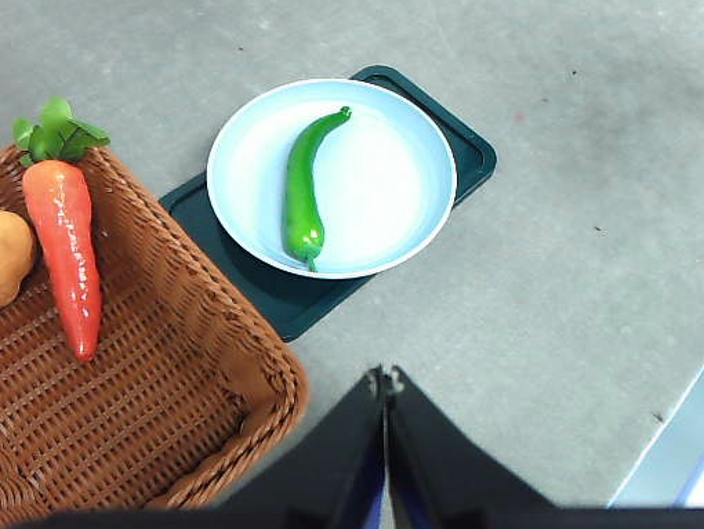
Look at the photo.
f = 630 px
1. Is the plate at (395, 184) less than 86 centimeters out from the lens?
yes
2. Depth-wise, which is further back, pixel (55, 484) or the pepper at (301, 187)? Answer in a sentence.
The pepper at (301, 187), it's more distant.
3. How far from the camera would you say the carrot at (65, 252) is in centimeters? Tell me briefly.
Close to 43.7 centimeters.
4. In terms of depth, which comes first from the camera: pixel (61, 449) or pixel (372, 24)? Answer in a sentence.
Pixel (61, 449) is closer.
